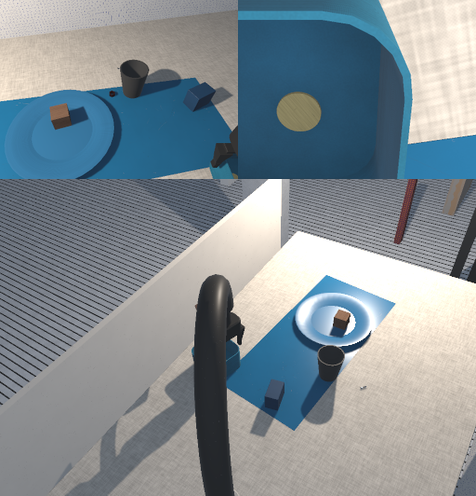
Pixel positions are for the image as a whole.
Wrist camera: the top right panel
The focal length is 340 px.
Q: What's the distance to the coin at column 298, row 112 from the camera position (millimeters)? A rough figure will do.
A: 165
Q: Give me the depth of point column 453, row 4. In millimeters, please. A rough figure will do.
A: 150
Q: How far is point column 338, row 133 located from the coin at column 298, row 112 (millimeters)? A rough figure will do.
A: 24
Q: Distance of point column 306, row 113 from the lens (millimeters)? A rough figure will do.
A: 166
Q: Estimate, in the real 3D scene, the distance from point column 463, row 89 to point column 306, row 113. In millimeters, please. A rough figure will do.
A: 79
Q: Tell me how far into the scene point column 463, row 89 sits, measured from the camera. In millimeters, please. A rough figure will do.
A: 169
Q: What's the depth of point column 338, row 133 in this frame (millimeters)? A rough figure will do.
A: 174
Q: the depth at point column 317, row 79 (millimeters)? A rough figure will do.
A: 160
